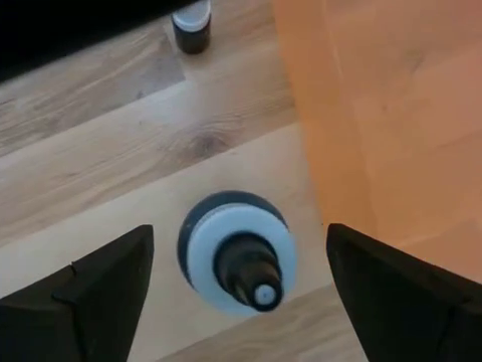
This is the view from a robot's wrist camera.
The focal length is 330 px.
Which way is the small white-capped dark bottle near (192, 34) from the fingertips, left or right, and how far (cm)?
left: 2.0
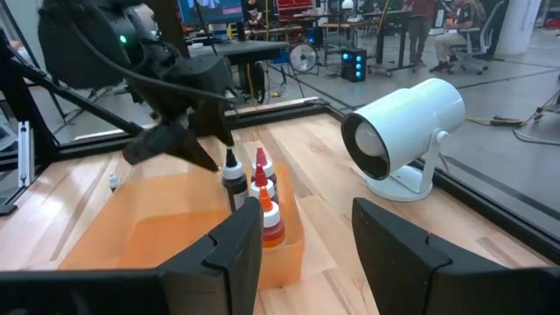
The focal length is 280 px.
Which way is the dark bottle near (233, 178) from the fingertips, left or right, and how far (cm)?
left: 7.5
